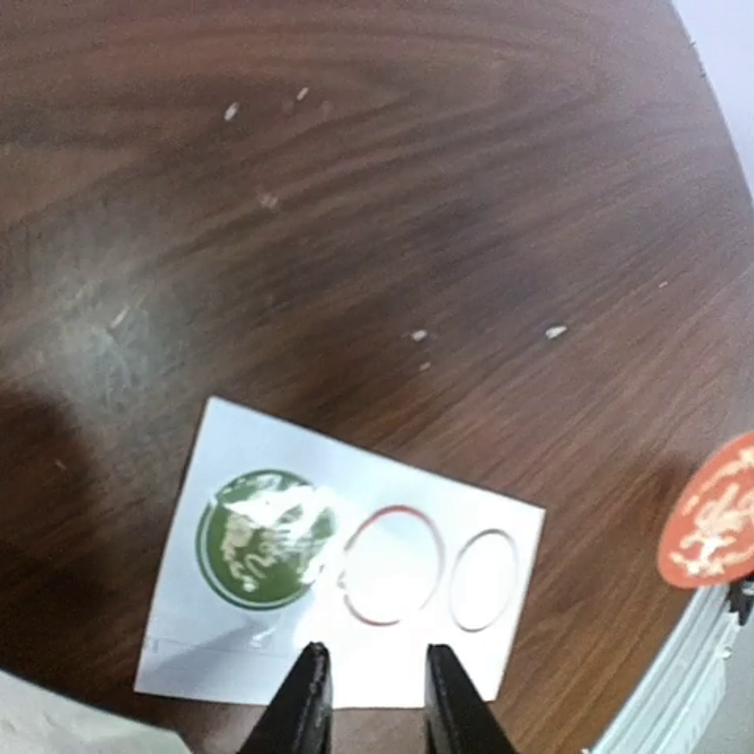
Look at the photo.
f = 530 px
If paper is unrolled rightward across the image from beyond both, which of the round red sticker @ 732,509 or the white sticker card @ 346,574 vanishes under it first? the white sticker card
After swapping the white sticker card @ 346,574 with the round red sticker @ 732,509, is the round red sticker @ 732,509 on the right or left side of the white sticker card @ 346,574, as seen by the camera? left
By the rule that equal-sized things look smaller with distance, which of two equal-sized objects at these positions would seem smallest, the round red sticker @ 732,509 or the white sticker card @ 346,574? the white sticker card
